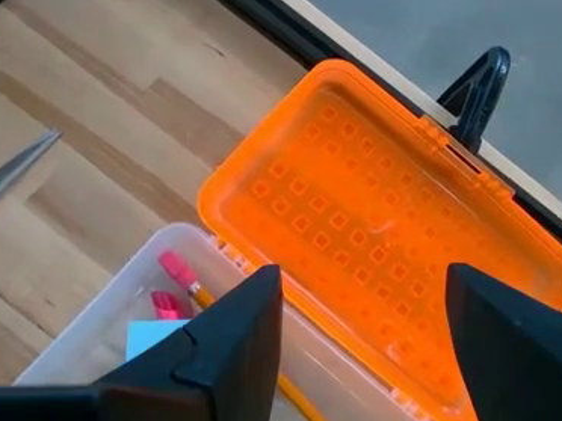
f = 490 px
If the thin pencil at pixel 316,418 and the pink pen at pixel 168,305 traded places in a tray, with the thin pencil at pixel 316,418 moving to where the pink pen at pixel 168,305 is, which way in the image would the thin pencil at pixel 316,418 move, left or right?
[a] right
[b] left
b
Would the pink pen at pixel 168,305 get closer to the centre if the camera's view shifted left?
[a] no
[b] yes
b
